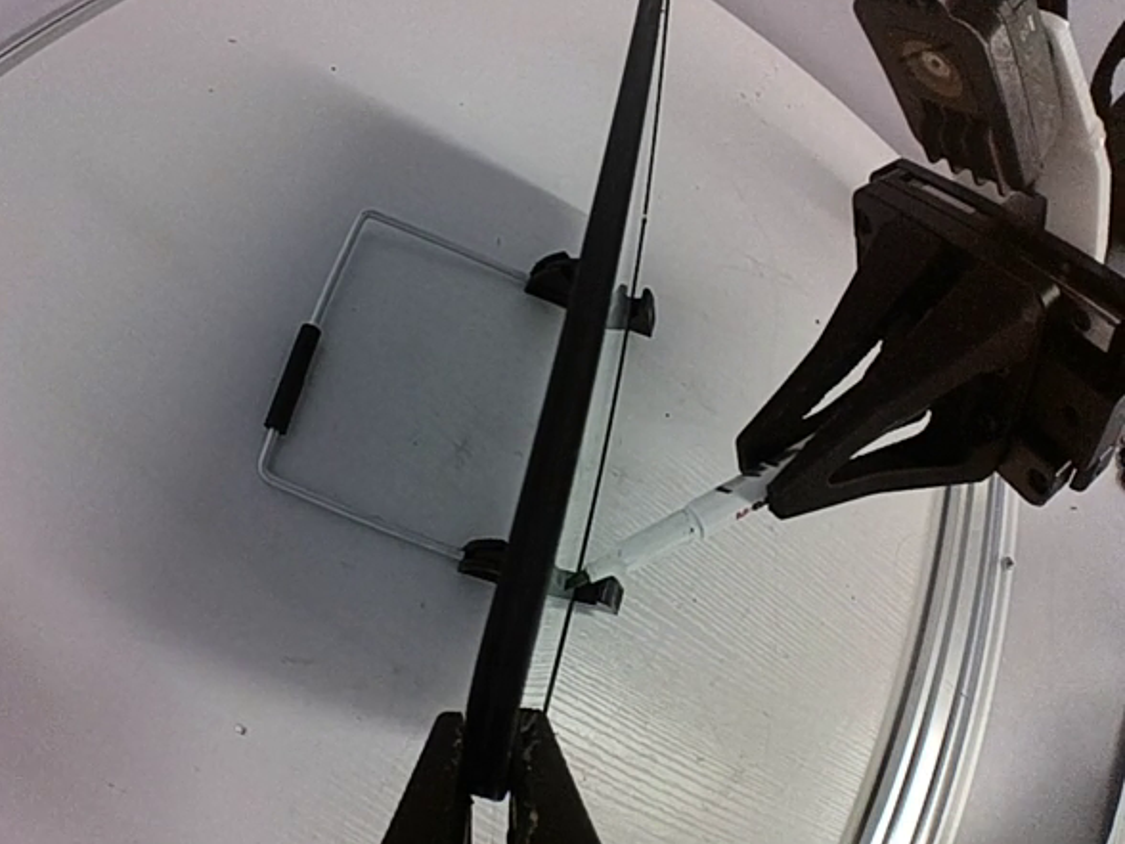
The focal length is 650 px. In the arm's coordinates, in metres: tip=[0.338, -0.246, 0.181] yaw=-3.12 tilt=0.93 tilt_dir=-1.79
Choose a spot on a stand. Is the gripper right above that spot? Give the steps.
Stand: at (293, 377)
Spot straight below the gripper: (366, 706)
Error right in the image ≈ -0.044 m
Error up in the image ≈ 0.140 m
Image right, in the arm's axes = (cos(yaw), sin(yaw)) = (cos(-3.12), sin(-3.12)) = (-1.000, -0.022)
Image up, in the arm's axes = (-sin(yaw), cos(yaw)) = (0.022, -1.000)
Move = error right * image right + error up * image up = -0.044 * (-1.000, -0.022) + 0.140 * (0.022, -1.000) = (0.047, -0.139) m
New position = tip + move = (0.338, -0.246) + (0.047, -0.139) = (0.385, -0.385) m
Distance to move = sqrt(0.047^2 + (-0.139)^2) = 0.147 m
Lined up (within 0.02 m)? 0.147 >= 0.02, so no
